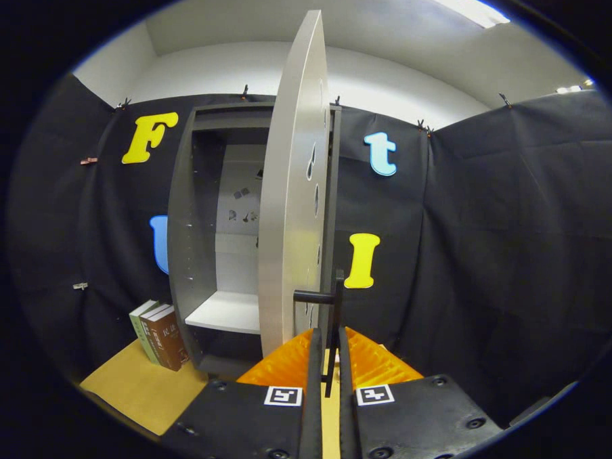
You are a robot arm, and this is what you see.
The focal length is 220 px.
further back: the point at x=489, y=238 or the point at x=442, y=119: the point at x=442, y=119
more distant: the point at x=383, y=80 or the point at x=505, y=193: the point at x=383, y=80
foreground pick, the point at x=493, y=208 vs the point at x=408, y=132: the point at x=493, y=208
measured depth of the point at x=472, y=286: 72.4 cm
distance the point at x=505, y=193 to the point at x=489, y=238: 22.7 cm
